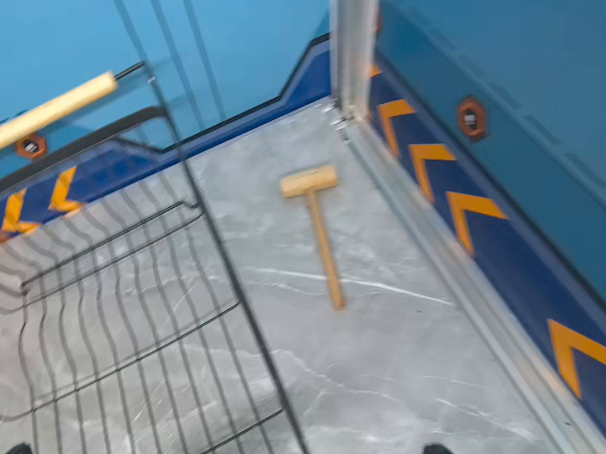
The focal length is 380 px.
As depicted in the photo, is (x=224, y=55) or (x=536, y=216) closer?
(x=536, y=216)

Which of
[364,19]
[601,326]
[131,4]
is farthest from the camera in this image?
[364,19]

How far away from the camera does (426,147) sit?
1.686 feet

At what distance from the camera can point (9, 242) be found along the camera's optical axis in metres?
0.516

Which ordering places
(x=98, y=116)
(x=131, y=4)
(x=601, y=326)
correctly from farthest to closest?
(x=98, y=116) > (x=131, y=4) > (x=601, y=326)

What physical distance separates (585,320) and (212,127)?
0.487m

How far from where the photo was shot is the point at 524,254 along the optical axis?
42.0 centimetres

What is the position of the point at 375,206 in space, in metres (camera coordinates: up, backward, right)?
(0.023, -0.499, 0.085)

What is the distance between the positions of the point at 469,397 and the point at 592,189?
0.195 metres

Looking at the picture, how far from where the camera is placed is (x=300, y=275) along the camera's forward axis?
457 millimetres

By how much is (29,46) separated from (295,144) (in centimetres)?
35.1

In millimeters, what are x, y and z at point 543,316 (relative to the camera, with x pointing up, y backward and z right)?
(-86, -426, 235)

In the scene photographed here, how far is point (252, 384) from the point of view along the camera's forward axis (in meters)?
0.394

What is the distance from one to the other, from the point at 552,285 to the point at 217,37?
448mm

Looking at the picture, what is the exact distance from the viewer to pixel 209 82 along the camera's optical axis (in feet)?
1.705

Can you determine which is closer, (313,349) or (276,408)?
(276,408)

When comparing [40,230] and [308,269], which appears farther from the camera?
[40,230]

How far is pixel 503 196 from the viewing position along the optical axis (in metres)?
0.419

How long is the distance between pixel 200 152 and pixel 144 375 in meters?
0.329

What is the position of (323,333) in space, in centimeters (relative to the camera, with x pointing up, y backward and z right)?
(-11.1, -41.9, 1.8)

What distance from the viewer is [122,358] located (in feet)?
1.352

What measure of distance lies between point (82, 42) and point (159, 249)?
249mm

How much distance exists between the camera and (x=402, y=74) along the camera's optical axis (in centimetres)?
50.4
